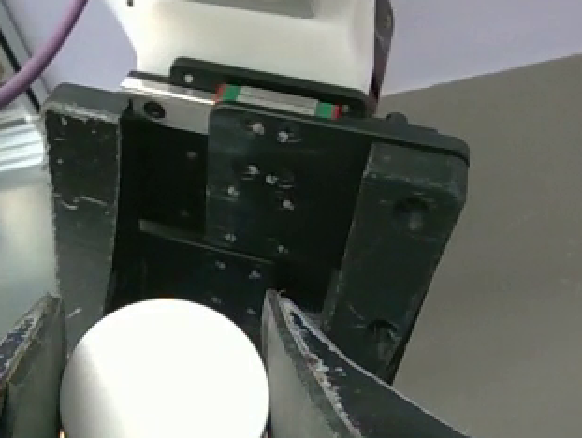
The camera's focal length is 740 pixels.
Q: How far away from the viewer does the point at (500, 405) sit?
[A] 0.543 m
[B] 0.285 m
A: [A] 0.543 m
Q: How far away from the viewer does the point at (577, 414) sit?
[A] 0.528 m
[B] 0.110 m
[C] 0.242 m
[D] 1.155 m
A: [A] 0.528 m
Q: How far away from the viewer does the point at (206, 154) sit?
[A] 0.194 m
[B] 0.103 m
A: [A] 0.194 m
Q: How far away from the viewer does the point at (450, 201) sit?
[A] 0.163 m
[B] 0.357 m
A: [A] 0.163 m
